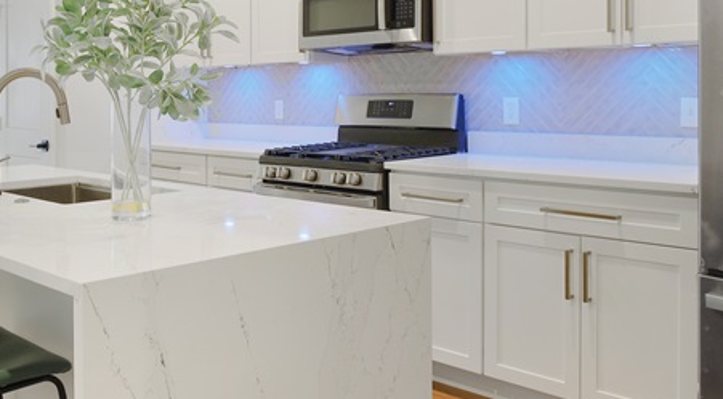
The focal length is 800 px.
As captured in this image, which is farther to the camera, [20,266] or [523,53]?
[523,53]

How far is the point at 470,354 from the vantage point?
323 cm

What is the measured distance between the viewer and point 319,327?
1729 millimetres

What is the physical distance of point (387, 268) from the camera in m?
1.87

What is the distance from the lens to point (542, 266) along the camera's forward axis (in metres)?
2.97

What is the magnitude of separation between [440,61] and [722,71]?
1659 mm

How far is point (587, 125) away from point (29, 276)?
257 cm

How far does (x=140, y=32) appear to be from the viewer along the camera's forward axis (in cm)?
176

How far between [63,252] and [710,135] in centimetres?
179

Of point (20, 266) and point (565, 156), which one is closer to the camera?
point (20, 266)

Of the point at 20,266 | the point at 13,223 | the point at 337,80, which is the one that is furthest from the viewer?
the point at 337,80

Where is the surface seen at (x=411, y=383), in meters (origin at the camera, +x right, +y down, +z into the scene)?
(0.11, 0.43, 1.97)

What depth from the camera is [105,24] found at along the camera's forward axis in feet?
5.71

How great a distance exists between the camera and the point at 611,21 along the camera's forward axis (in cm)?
302

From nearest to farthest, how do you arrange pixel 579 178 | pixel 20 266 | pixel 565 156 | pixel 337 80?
pixel 20 266, pixel 579 178, pixel 565 156, pixel 337 80

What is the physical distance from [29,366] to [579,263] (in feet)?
6.15

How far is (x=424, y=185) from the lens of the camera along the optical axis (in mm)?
3237

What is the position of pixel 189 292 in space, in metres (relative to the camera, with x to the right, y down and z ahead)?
(-0.32, 0.17, 1.47)

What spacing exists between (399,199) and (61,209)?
156cm

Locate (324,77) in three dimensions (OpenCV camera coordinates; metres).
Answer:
(-0.21, -0.67, 4.35)

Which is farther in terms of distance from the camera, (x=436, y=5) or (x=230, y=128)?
(x=230, y=128)

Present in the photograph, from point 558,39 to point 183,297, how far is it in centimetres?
217

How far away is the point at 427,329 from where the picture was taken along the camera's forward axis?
1988mm
